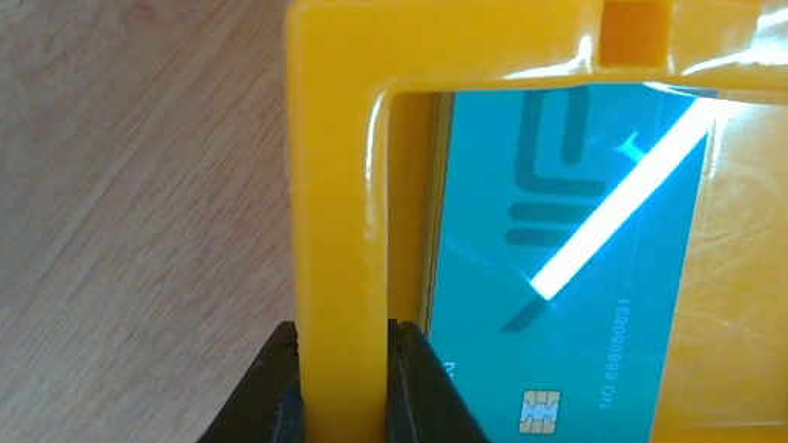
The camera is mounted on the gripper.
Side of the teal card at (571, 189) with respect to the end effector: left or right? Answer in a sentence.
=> With the gripper as reference, the teal card at (571, 189) sits to the right.
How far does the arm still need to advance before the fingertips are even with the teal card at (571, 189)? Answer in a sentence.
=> Looking down the gripper's axis, the fingertips are behind the teal card at (571, 189) by 3.6 centimeters.
